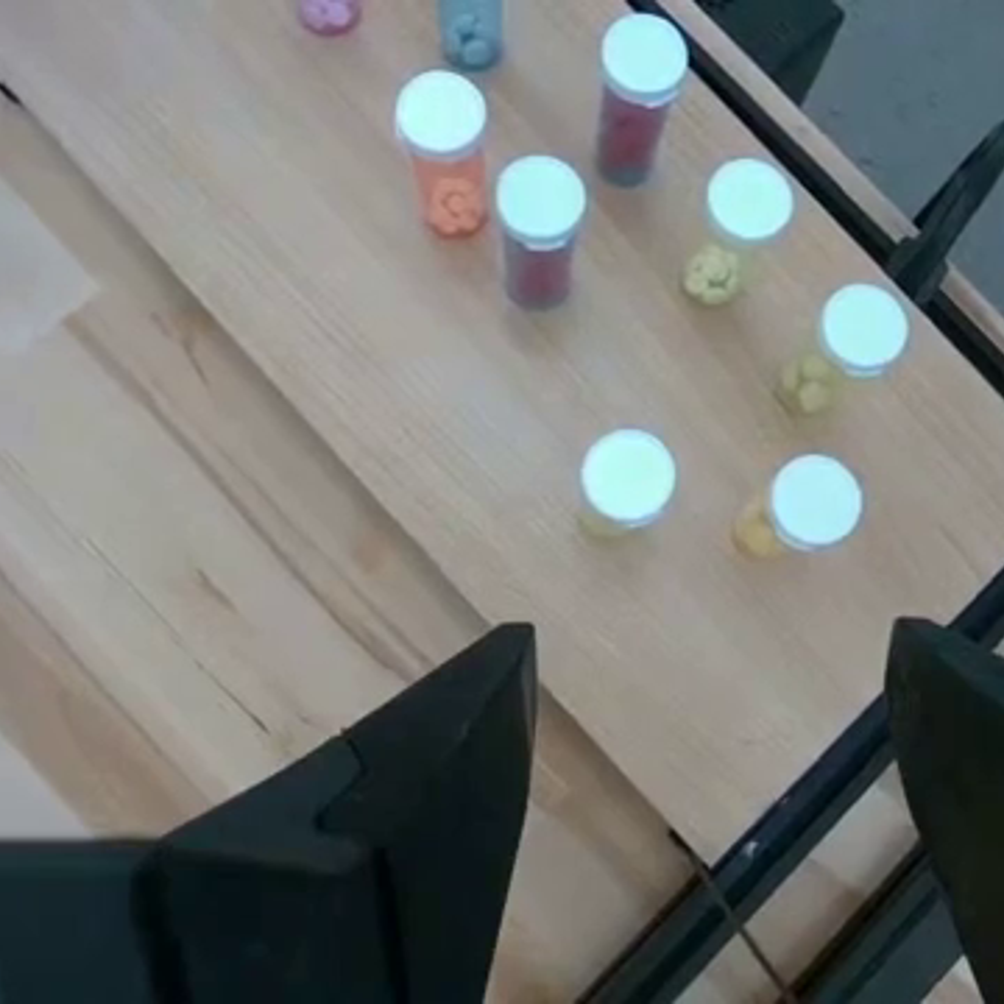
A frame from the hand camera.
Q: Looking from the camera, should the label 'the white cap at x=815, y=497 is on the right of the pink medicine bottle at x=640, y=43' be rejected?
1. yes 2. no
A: 2
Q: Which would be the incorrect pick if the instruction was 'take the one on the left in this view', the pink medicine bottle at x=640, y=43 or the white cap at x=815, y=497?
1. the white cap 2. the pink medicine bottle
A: 1
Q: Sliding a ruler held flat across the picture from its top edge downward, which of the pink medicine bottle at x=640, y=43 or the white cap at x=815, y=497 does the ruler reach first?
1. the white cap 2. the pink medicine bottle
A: 2
